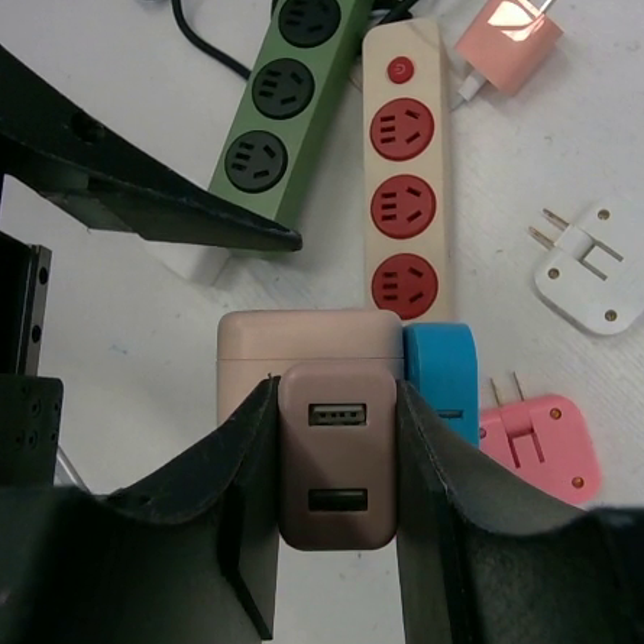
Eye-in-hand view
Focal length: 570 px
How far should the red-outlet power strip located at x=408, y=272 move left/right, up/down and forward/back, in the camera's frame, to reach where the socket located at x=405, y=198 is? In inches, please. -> Left 0.0in, up 1.6in and forward 0.1in
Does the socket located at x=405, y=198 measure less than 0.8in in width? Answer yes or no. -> No
